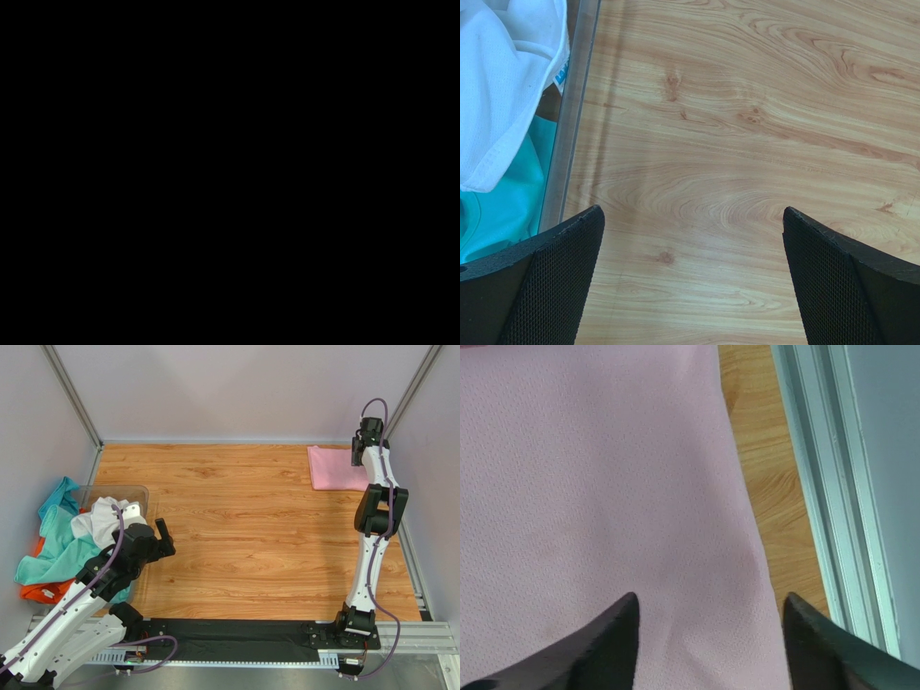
(1) what depth is the pink shirt at pixel column 485, row 482 at
[inches] Round it. Number only.
Solution: 6
(2) Find the left/right offset of the pink shirt at pixel column 485, row 482 relative to the tips of the gripper. [inches] Round it. Number only. Use signs: + is right.
Solution: -3
